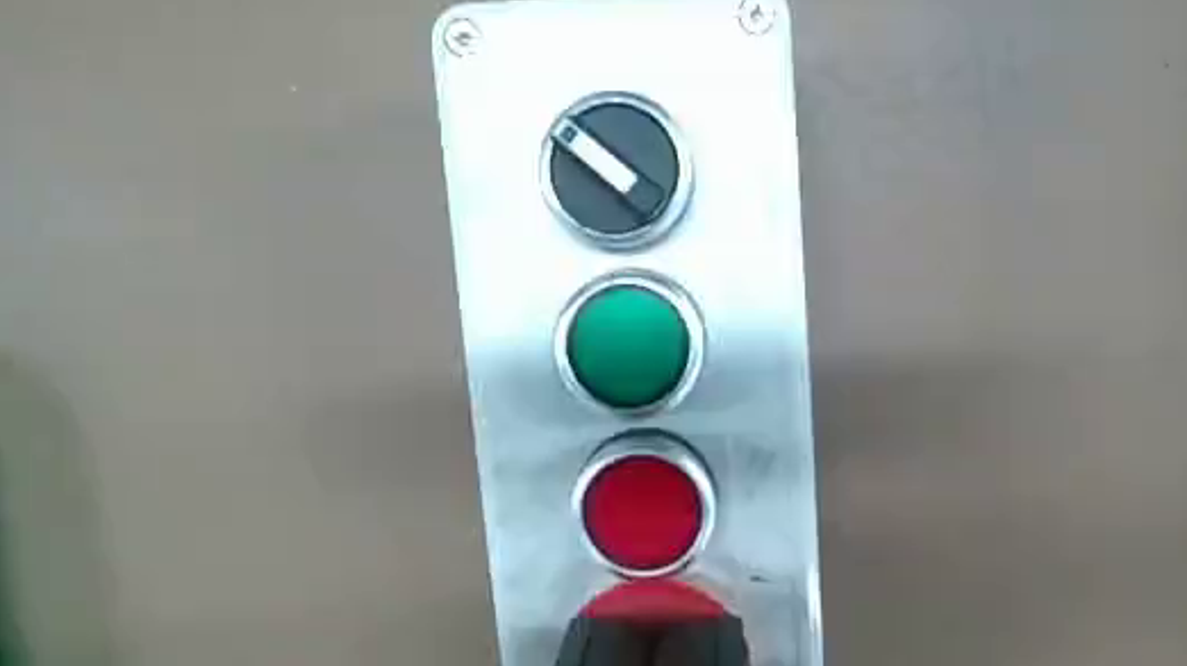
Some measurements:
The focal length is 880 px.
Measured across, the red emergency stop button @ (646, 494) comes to 3 cm.
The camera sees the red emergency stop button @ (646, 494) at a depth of 17 cm.
